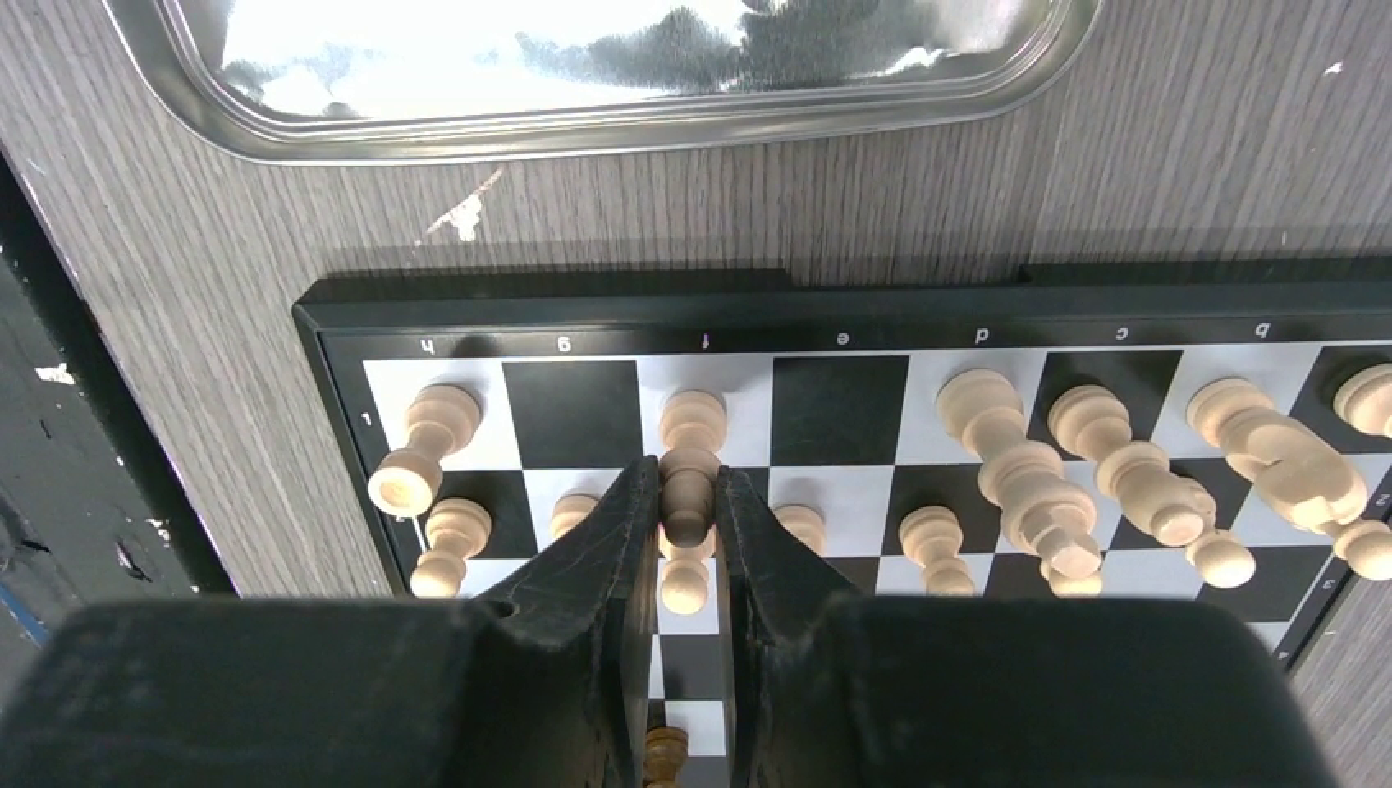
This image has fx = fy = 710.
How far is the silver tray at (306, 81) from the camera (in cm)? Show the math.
Physical size ~ 18.5 cm
Opposite edges: (146, 82), (1049, 82)
Apparent size = 1049 - 146 = 903 px
Depth = focal length * physical size / apparent size = 710 * 18.5 / 903 = 14.5 cm
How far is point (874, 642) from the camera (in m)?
0.033
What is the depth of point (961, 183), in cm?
15.9
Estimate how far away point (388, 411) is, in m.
0.173
